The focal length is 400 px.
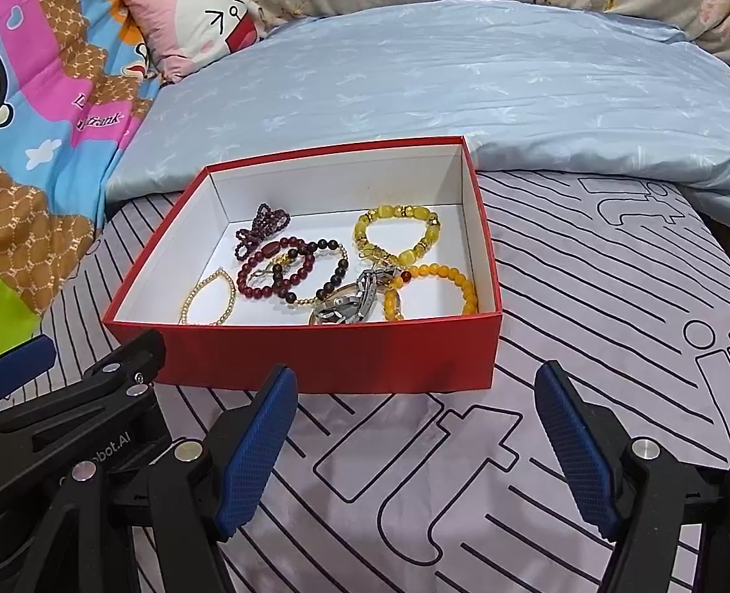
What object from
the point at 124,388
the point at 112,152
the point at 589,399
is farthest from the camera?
the point at 112,152

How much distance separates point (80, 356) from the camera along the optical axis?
27.9 centimetres

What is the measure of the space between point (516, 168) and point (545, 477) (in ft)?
0.928

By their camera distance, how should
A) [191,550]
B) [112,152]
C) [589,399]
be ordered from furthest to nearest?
[112,152] > [589,399] > [191,550]

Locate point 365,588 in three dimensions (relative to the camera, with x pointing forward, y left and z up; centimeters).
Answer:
(15.2, 0.5, -13.9)

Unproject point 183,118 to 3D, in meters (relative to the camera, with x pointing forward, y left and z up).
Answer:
(0.524, 0.289, 0.264)

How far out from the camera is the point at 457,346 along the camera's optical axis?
0.181m

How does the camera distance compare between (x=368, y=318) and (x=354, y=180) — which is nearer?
(x=368, y=318)

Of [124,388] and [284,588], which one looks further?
[284,588]

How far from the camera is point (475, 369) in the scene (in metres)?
0.197

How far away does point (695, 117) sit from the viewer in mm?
355

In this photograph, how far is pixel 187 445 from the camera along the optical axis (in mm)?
79

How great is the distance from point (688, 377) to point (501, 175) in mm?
247

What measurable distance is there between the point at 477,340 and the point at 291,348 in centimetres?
8.9

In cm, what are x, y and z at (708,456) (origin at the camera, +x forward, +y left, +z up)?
(14.3, -18.3, -9.4)

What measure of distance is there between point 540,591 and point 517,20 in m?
1.002

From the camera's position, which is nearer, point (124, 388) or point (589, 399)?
point (124, 388)

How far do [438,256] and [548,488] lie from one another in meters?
0.181

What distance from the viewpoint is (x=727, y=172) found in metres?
0.279

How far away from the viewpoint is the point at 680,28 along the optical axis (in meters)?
0.631

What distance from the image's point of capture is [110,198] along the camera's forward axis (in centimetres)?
43.5

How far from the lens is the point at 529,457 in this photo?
18.0cm

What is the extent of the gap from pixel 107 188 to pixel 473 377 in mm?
494
